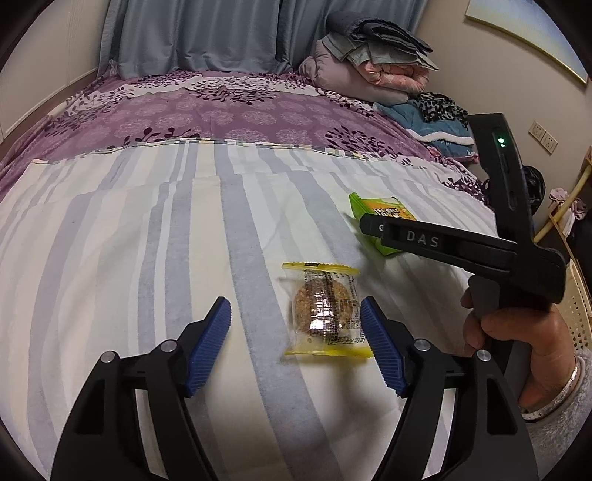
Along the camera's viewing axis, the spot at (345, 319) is 127 mm out.
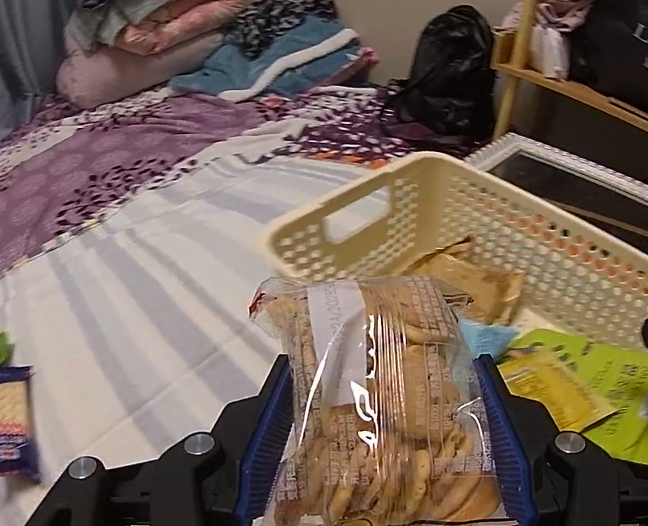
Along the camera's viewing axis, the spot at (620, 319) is 262 mm out.
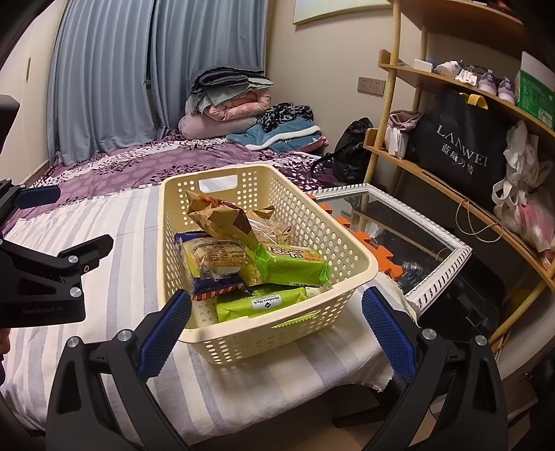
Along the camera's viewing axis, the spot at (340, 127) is 1107 mm out.
